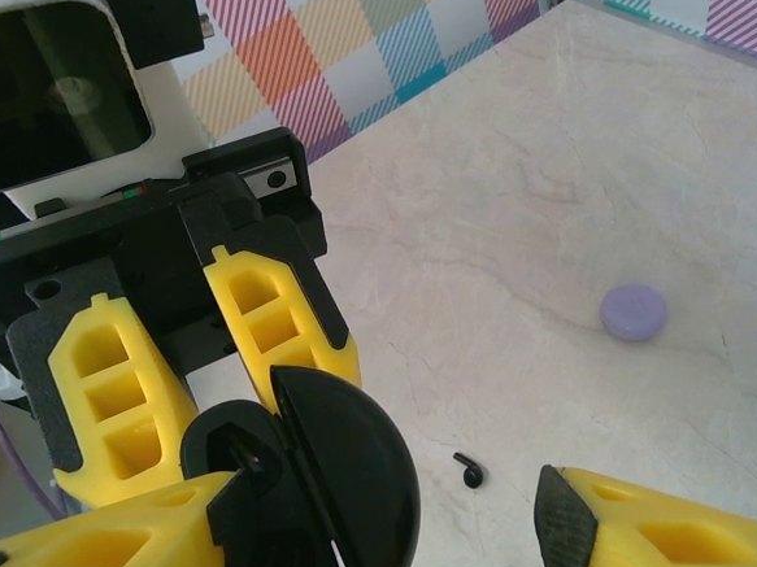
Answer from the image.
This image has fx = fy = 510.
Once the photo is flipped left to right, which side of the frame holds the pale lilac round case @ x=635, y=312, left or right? Left
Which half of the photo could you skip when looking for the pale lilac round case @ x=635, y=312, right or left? Left
